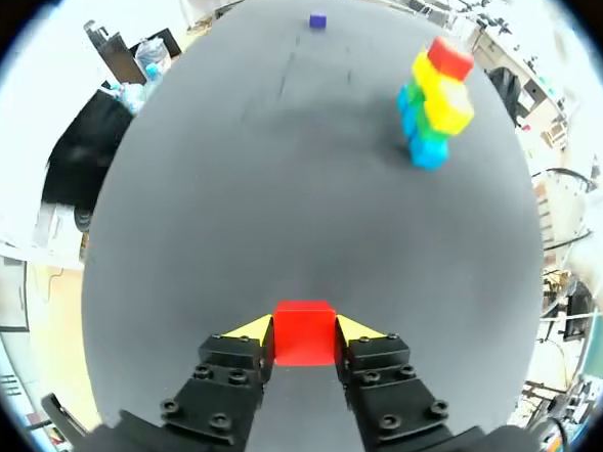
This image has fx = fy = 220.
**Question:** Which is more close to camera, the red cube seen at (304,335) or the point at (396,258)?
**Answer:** The red cube seen at (304,335) is nearer the lens.

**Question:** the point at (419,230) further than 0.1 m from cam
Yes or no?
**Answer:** Yes

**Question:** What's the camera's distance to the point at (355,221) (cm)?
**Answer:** It's 18.5 cm away.

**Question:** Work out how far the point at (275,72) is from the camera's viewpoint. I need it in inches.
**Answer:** It's about 9.2 in away.

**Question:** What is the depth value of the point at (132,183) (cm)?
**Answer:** The camera is 19.0 cm from the point at (132,183).

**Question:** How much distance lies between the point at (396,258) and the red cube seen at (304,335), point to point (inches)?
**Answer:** 4.7 in

